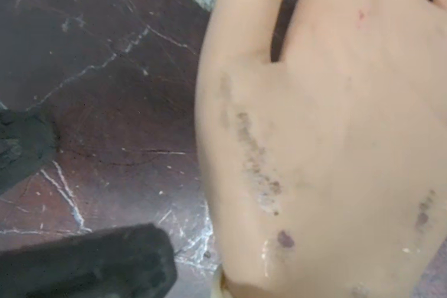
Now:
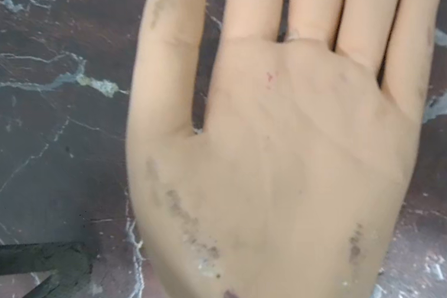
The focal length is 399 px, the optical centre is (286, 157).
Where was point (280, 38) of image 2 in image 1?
moved
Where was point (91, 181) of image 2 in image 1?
[166, 106]
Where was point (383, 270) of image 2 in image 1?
out of view
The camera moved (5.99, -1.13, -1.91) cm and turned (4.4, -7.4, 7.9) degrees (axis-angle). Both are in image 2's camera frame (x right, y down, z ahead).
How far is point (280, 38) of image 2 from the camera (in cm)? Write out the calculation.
Match in image 1: it moved, so can't triangulate
Depth by eye ~ 12.9 cm
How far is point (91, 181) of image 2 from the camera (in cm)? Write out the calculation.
Match in image 1: (166, 106)
Lens distortion: small
Without the rotation = (166, 106) rotated by (-4.4, 7.4, -7.9) degrees = (217, 151)
Shift in x = 217 - 91 = 126 px
Pixels from centre = 217 - 286 = -69 px
Depth = (focal length * move right - pixels from centre * move ahead) / shift = (399 * 5.99 - (-69) * (-1.91)) / 126 = (2390.01 - 131.79) / 126 = 2258.22 / 126 = 17.9 cm
